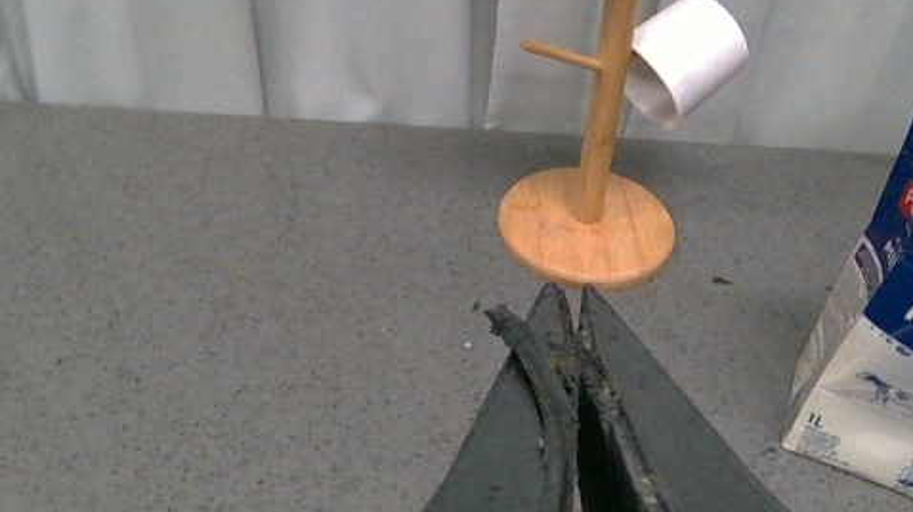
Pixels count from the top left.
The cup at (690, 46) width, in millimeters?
Something like 63 mm.

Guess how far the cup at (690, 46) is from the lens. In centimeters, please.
Around 48.5 cm.

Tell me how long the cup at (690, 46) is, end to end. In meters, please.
Roughly 0.092 m.

